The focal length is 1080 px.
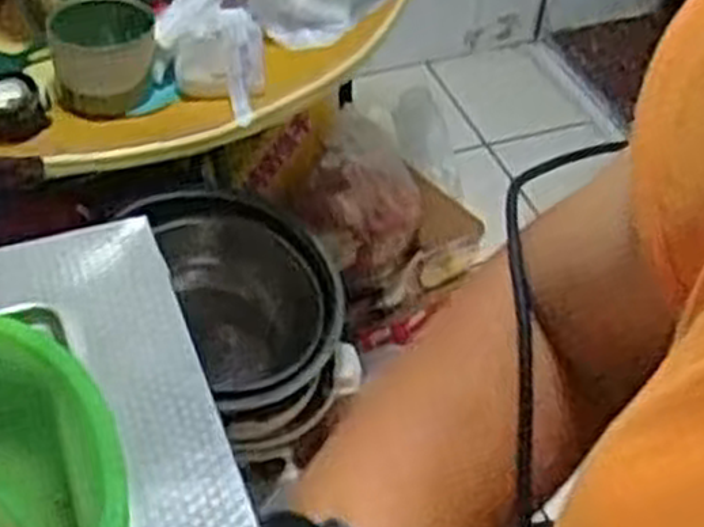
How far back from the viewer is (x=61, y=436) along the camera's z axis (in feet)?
2.813

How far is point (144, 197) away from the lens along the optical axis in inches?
57.36

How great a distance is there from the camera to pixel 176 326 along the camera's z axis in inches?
35.39

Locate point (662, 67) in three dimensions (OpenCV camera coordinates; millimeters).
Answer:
(99, -63, 351)

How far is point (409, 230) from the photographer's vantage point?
66.32 inches

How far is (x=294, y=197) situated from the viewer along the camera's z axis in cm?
156.8

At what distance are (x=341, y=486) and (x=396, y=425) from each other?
32 mm

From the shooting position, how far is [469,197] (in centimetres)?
197.5

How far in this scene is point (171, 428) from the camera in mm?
817

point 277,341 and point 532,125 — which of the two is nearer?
point 277,341

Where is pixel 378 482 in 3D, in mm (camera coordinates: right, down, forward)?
(10, 82, 410)

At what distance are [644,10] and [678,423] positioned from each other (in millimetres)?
1986

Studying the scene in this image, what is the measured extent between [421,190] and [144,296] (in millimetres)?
828

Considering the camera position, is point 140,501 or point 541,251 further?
point 140,501

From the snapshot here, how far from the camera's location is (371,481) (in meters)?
0.411

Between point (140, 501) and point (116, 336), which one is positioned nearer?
point (140, 501)

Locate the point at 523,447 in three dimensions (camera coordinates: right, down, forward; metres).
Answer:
(0.064, 0.069, 0.419)

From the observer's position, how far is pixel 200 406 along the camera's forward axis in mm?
838

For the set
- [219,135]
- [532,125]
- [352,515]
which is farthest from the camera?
[532,125]

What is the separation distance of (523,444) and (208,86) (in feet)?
2.306

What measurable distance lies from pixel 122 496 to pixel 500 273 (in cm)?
43.5

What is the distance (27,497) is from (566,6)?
1.527 metres

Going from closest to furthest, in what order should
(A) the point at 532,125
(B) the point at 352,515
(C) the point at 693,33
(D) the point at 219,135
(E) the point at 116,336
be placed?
1. (C) the point at 693,33
2. (B) the point at 352,515
3. (E) the point at 116,336
4. (D) the point at 219,135
5. (A) the point at 532,125
